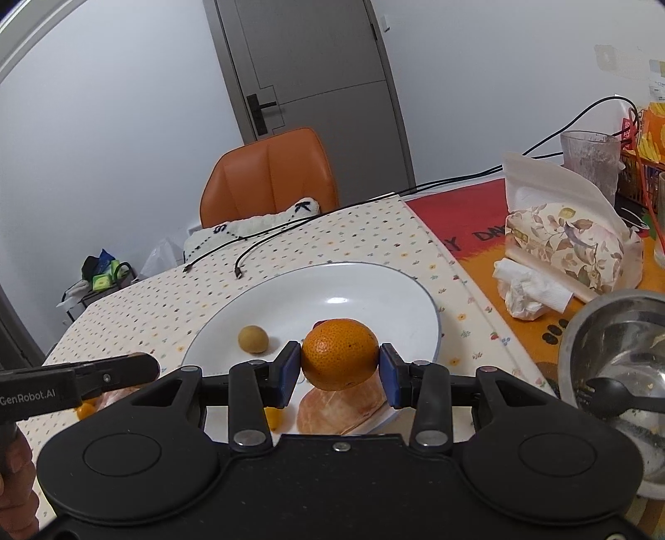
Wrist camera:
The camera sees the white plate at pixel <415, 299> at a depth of 0.233 m.
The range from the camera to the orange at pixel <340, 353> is 0.125 m.
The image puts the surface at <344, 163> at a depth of 1.669 m.
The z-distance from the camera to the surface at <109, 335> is 0.383 m.
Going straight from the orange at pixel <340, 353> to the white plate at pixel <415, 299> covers 0.123 m.
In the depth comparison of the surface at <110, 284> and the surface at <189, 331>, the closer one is the surface at <189, 331>.
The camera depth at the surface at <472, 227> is 0.382 m.
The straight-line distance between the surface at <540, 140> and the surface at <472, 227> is 0.540 m.
